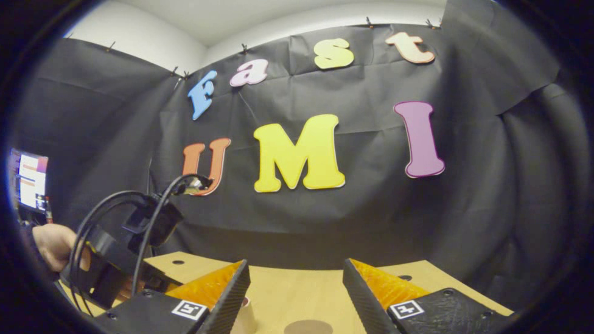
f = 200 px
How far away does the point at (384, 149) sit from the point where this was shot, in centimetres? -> 62.9 cm
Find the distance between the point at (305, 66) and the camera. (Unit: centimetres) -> 86.3 cm
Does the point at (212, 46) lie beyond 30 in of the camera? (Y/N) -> Y
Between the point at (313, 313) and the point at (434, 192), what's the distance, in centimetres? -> 55.7 cm
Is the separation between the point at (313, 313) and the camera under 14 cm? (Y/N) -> N
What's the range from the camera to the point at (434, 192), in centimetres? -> 53.8 cm
